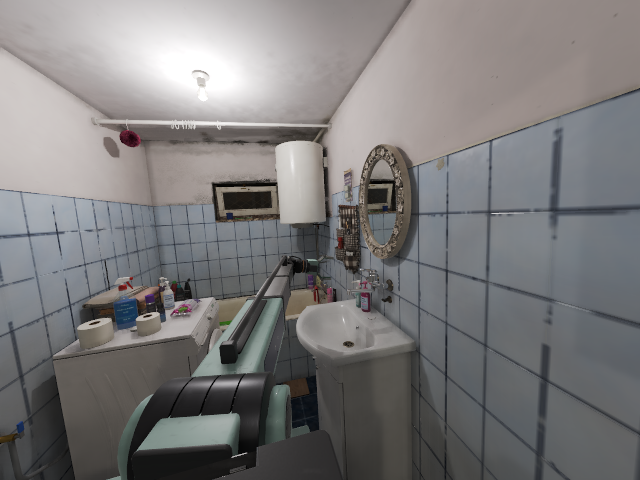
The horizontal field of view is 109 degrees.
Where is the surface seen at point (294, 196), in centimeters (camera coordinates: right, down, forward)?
(-22.5, -38.4, 200.9)

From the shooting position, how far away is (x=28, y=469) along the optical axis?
984 mm

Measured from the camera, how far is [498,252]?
62.9 centimetres

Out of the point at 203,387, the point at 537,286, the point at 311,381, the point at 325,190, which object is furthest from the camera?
the point at 325,190

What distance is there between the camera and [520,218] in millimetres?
569

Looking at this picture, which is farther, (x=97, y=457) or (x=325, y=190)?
(x=325, y=190)

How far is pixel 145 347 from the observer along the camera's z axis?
113.5 cm

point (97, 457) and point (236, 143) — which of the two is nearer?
point (97, 457)

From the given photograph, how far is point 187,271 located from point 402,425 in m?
2.311

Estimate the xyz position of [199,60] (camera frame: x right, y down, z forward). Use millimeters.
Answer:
(-616, -918, 1163)

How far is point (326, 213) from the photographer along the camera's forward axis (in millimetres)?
2315

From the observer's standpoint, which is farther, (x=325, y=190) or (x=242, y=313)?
(x=325, y=190)

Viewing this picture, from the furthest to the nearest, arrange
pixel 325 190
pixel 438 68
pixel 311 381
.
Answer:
pixel 325 190 > pixel 311 381 > pixel 438 68

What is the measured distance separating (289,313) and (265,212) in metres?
1.205

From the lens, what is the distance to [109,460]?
1142 millimetres

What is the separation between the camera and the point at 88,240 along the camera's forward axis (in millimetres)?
1419

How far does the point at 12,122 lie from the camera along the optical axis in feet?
3.402

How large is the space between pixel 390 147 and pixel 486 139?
0.439 metres

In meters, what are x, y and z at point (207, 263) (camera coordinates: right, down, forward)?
(-1.218, 0.254, 2.462)

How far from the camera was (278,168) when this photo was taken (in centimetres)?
208.0

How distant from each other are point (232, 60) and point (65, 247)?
1358 millimetres

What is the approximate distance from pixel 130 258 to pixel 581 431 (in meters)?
2.510

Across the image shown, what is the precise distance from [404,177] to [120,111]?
2.029 meters
